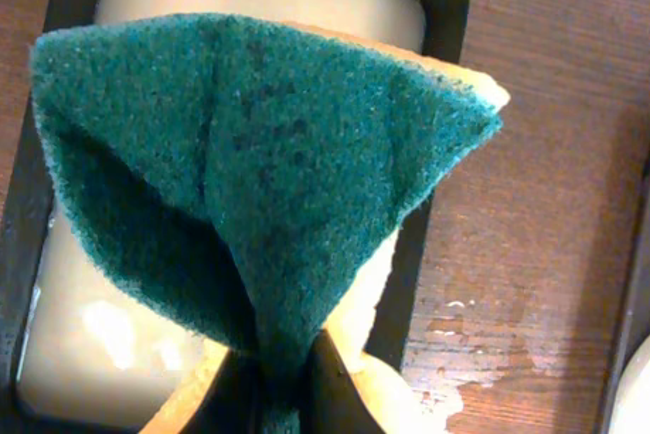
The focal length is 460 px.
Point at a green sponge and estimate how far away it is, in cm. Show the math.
Position in the image: (252, 142)
Edges: (74, 29), (375, 247)
Size in the image = sqrt((375 - 74)^2 + (247 - 29)^2) = 372 px
Actual size ≈ 6.1 cm
Distance = focal length * actual size / size in the image = 460 * 6.1 / 372 = 7.5 cm
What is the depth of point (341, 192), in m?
0.07
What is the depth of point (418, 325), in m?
0.26
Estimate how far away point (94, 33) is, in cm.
7.5
